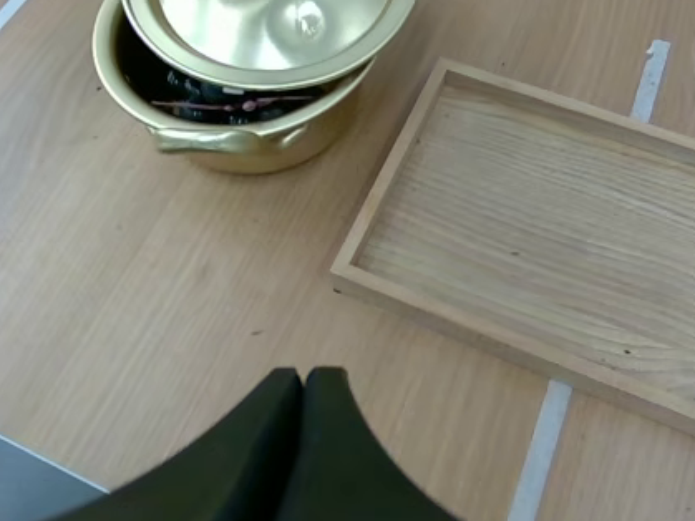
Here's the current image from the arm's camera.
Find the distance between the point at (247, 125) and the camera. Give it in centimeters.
Roughly 31.7cm
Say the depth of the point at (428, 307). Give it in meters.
Roughly 0.334m
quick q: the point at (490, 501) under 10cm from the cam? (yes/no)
No
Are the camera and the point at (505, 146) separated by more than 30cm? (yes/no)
Yes
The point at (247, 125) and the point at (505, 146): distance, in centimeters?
Roughly 15.9cm
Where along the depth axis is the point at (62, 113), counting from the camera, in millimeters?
Roughly 431mm
